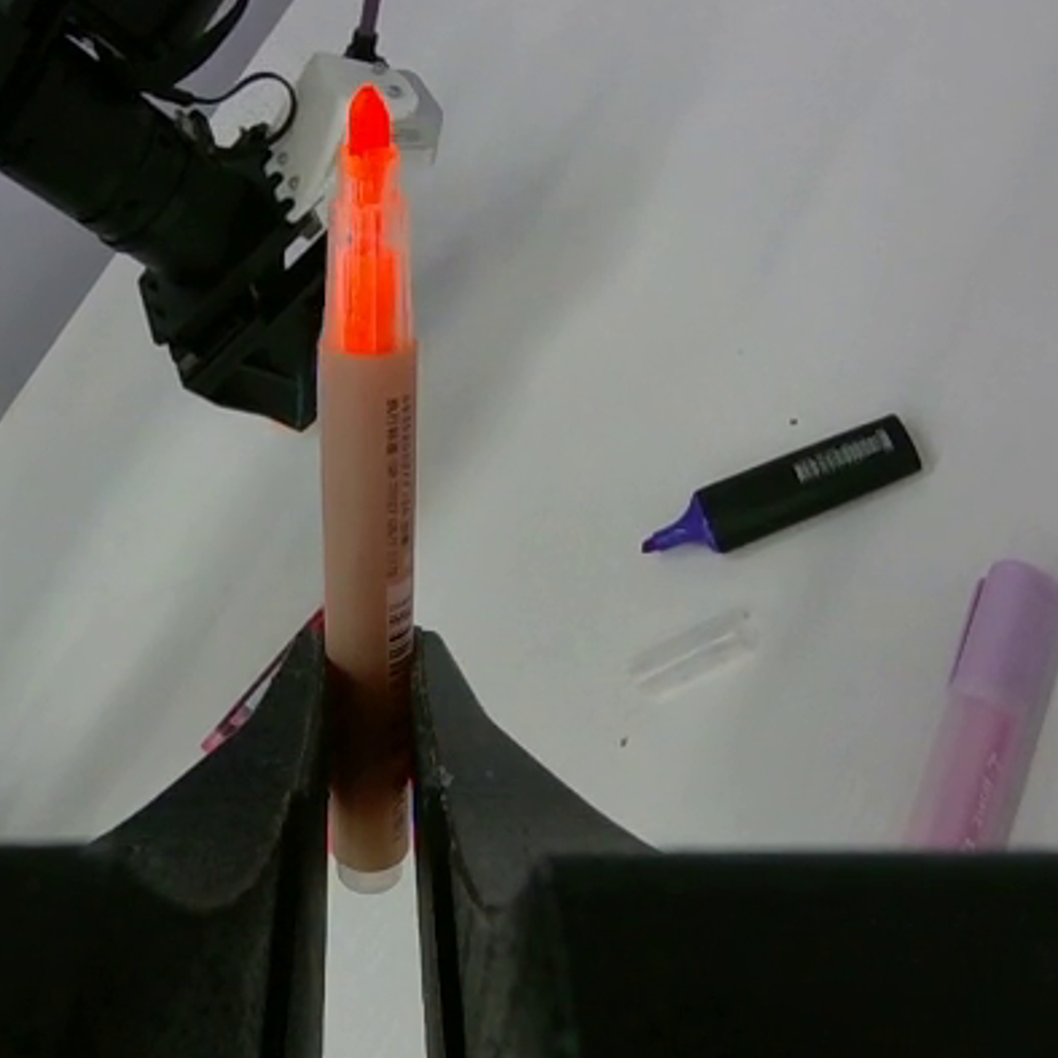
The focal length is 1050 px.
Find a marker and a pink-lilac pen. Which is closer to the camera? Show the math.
Marker: pixel (793, 490), depth ≈ 36.8 cm
Pink-lilac pen: pixel (1019, 618), depth ≈ 30.5 cm
Compare the depths: 30.5 < 36.8
Closer to the camera: pink-lilac pen
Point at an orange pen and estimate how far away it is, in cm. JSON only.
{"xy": [369, 355], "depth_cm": 11.0}
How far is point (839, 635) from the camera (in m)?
0.349
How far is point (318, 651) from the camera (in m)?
0.134
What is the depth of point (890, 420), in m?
0.363
